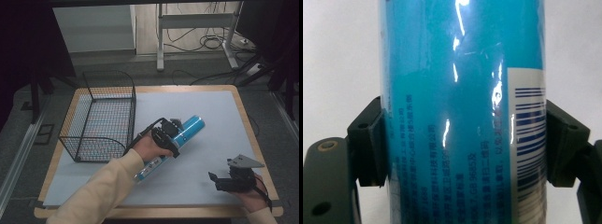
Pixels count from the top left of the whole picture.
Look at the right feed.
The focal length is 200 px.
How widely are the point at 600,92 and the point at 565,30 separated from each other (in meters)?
0.06

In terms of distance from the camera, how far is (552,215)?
17.8 cm

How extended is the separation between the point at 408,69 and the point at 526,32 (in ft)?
0.14

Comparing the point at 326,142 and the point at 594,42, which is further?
the point at 594,42

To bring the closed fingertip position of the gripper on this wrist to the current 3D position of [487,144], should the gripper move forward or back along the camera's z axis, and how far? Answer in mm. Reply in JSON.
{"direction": "back", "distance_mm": 47}

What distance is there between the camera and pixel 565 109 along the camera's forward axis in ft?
0.58

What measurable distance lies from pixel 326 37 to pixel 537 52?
16.9cm

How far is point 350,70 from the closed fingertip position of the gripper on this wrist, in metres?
0.11

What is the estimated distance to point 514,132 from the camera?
0.07 m

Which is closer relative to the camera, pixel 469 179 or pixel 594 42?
pixel 469 179

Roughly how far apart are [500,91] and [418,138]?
31mm

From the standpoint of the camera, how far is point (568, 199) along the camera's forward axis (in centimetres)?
17.8

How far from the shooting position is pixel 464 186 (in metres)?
0.07

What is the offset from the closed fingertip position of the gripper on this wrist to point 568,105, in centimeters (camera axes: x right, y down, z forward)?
(9.4, -1.3, 6.4)

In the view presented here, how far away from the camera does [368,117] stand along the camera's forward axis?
0.08 m

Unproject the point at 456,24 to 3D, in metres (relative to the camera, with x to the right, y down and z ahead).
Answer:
(0.001, -0.027, 0.063)

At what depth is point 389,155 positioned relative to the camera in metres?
0.08

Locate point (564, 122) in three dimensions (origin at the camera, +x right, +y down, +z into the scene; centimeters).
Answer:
(4.3, 0.4, 7.9)

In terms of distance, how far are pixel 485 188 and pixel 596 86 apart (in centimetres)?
16.9

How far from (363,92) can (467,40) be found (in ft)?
0.42

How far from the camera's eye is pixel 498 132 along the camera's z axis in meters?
0.07

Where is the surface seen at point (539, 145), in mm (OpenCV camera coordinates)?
(32, 12, 76)

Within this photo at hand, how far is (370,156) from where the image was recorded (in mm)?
76

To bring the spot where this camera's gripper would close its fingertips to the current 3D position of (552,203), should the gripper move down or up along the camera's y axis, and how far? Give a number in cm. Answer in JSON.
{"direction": "down", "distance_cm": 7.2}

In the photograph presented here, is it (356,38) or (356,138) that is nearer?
(356,138)
